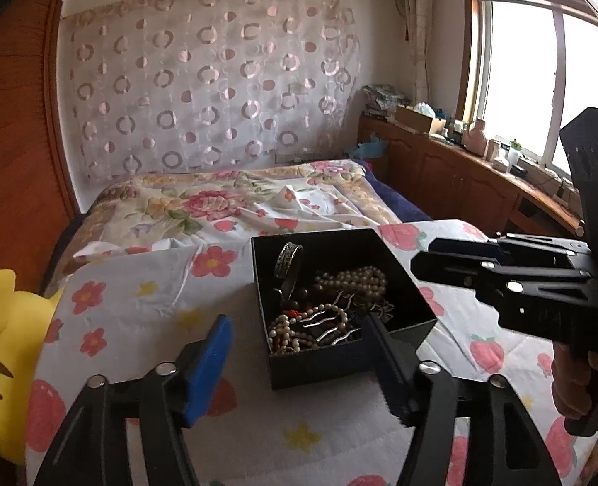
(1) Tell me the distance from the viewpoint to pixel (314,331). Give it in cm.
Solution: 19.8 centimeters.
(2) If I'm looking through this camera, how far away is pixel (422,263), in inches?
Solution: 5.5 inches.
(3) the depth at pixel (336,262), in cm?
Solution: 26.6 centimeters.
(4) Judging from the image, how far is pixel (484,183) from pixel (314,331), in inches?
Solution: 55.3 inches.
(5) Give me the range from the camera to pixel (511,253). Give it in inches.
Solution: 5.2 inches.
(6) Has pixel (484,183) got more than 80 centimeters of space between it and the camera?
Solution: Yes.
